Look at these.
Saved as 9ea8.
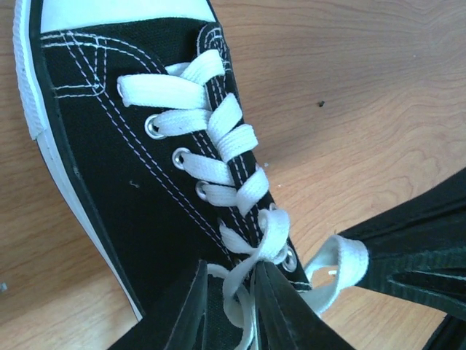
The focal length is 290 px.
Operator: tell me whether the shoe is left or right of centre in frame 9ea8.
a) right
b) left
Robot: b
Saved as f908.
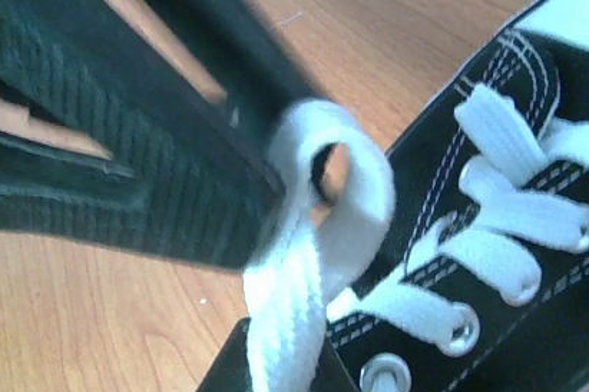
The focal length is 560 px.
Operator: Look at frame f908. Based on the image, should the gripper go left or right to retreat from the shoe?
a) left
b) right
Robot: a
